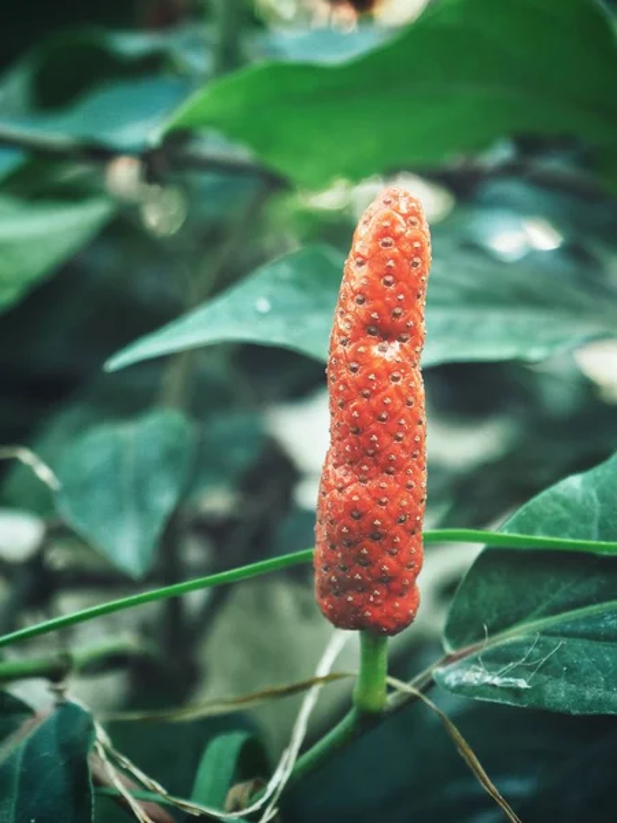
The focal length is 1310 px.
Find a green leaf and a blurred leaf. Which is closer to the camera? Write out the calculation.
Green leaf: pixel (258, 312), depth ≈ 17.7 cm
Blurred leaf: pixel (126, 484), depth ≈ 20.3 cm
Compare the depths: 17.7 < 20.3
Closer to the camera: green leaf
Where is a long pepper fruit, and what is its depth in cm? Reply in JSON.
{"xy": [377, 427], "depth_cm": 12.7}
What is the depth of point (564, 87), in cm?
21.1
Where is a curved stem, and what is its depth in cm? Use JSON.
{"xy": [372, 672], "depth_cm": 13.7}
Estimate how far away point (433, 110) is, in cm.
21.0
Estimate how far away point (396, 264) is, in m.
0.125
